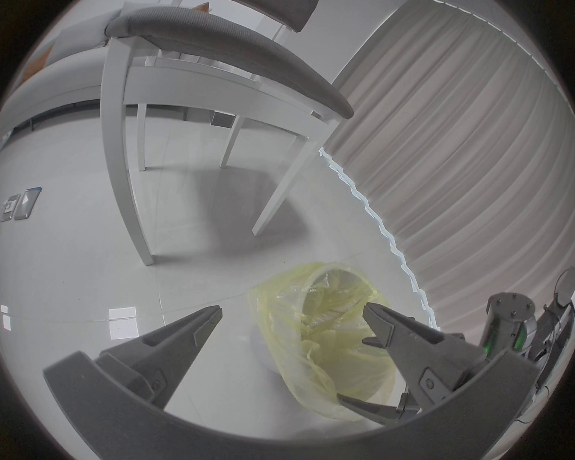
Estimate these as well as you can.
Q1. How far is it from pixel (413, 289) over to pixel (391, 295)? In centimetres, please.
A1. roughly 45.7 centimetres

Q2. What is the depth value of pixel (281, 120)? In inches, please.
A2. Maybe 8.3 inches.

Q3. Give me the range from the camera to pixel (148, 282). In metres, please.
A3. Its depth is about 0.278 metres.

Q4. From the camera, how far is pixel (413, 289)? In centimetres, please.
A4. The camera is 98.4 centimetres from pixel (413, 289).

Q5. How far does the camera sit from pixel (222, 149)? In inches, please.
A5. Pixel (222, 149) sits about 28.5 inches away.

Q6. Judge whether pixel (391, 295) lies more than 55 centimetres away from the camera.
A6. yes

